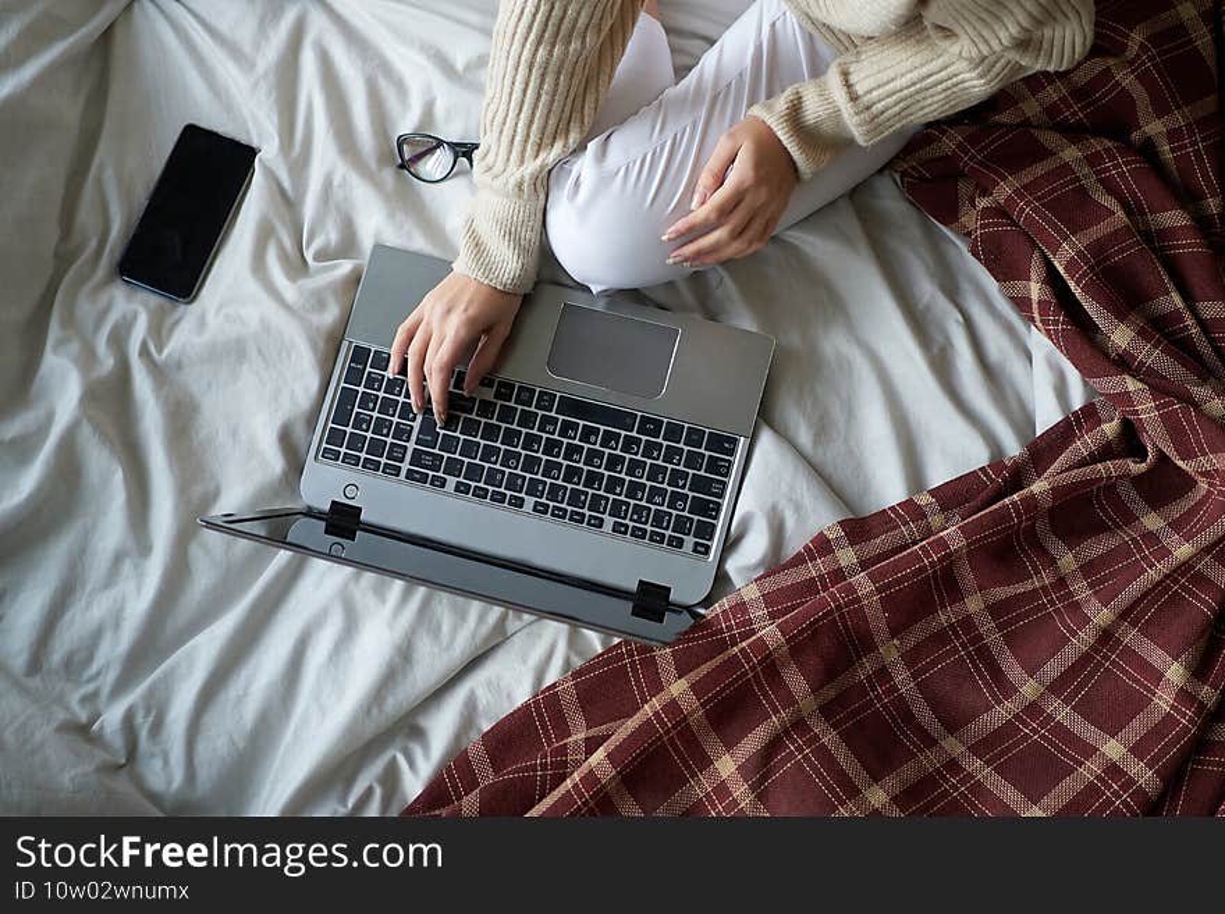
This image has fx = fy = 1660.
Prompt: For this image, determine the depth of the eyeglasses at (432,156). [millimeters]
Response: ~1484 mm

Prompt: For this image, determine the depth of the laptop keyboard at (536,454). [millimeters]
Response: ~1410 mm

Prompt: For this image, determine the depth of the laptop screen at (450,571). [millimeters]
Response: ~1340 mm

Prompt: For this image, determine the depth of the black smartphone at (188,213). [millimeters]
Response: ~1461 mm

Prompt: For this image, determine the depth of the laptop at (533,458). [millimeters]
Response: ~1410 mm

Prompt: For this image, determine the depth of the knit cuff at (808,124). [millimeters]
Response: ~1370 mm

